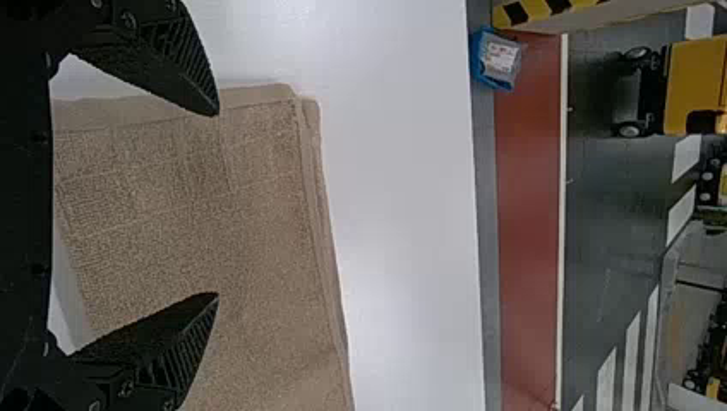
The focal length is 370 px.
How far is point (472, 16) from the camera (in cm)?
173.0
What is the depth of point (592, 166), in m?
3.129
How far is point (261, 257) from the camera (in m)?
0.272
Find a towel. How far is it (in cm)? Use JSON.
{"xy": [215, 206], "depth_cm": 24.7}
